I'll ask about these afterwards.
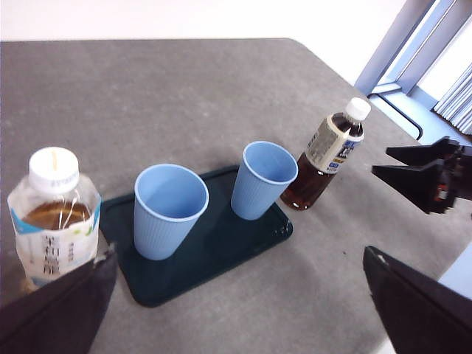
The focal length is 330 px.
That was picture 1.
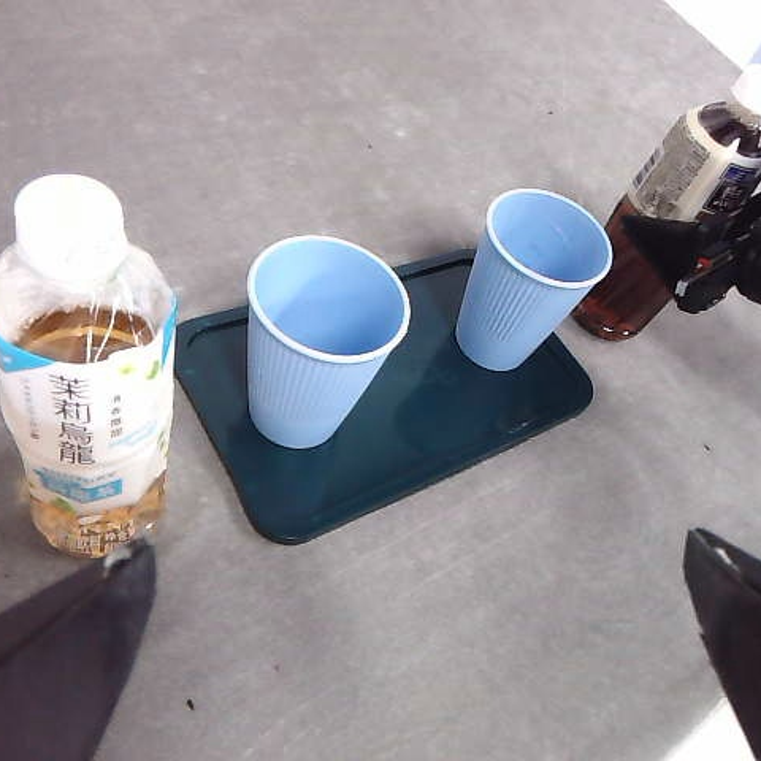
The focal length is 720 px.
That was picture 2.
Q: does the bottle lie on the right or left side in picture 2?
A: Left
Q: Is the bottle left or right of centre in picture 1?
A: Right
